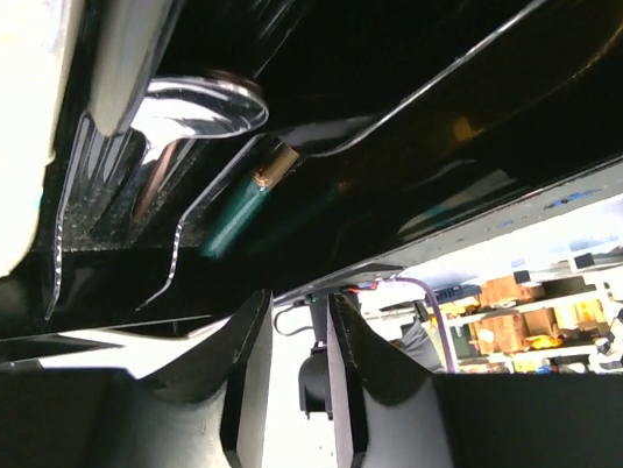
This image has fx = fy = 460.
the surface at x=579, y=248 distance to camera: 688 millimetres
camera proximity the surface at x=437, y=270 vs the surface at x=141, y=139: the surface at x=141, y=139
camera depth of the surface at x=117, y=338: 273 millimetres
viewer distance to the surface at x=516, y=245: 525 millimetres
measured distance the surface at x=141, y=139 to the surface at x=37, y=167: 28 millimetres
depth at the surface at x=37, y=167: 123 millimetres
